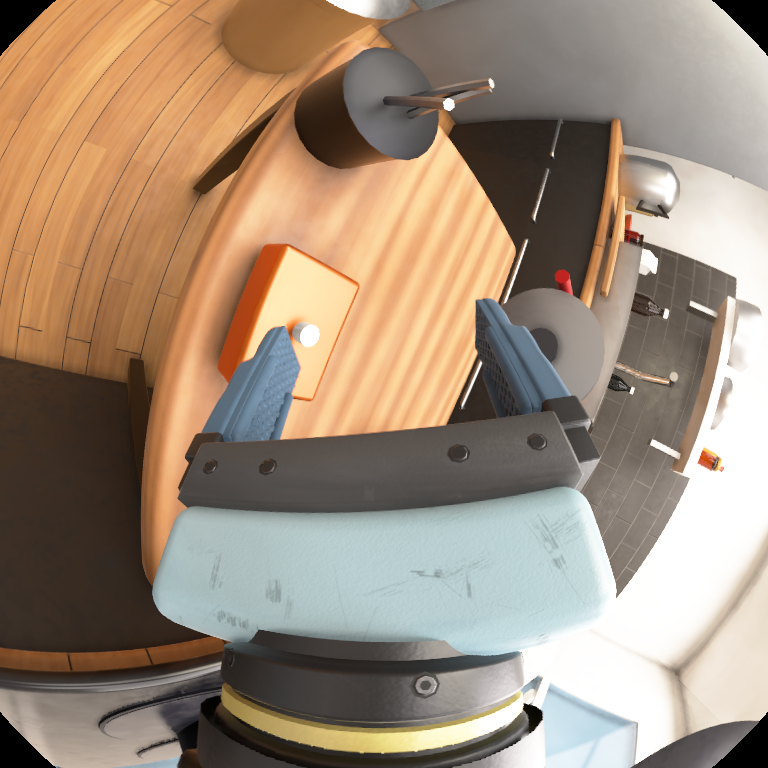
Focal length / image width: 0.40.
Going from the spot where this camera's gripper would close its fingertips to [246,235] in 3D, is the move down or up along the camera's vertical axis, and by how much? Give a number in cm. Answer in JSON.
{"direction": "up", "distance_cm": 9.2}

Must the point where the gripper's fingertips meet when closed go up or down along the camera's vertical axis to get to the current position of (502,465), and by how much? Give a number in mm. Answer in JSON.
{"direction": "down", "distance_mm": 41}

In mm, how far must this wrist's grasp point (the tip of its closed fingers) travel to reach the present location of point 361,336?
187

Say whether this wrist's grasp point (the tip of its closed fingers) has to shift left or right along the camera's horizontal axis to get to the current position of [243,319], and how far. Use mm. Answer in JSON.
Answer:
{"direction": "left", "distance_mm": 100}

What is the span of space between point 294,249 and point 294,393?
4.40 inches

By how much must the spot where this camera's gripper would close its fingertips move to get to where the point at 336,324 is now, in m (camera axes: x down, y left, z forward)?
(-0.023, 0.037, 0.090)

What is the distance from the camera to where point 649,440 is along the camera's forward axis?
1039mm

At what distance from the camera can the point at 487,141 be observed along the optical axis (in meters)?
1.07

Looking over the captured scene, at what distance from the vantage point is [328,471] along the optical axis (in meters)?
0.06

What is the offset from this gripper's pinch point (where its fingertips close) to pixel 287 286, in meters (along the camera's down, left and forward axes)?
(-0.043, 0.066, 0.046)

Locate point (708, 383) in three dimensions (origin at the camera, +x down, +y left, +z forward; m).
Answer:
(-0.002, -1.451, 0.802)

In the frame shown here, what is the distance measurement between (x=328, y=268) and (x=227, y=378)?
111mm

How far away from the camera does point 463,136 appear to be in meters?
1.17

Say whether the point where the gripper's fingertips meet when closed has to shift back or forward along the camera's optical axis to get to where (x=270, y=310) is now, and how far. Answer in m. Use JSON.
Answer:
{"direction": "forward", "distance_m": 0.044}

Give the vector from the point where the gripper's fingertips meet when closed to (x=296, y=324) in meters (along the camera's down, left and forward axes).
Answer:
(-0.018, 0.063, 0.061)

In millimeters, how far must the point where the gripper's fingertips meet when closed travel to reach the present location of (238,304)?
143

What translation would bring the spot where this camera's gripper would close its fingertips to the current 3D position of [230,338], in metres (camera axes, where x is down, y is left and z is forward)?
(-0.010, 0.116, 0.058)

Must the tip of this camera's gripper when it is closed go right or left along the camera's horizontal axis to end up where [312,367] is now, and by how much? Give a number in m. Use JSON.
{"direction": "left", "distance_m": 0.057}

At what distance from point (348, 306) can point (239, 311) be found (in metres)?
0.09

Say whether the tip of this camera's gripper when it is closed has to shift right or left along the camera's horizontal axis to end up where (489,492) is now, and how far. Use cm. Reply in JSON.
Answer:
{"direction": "right", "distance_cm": 2.1}
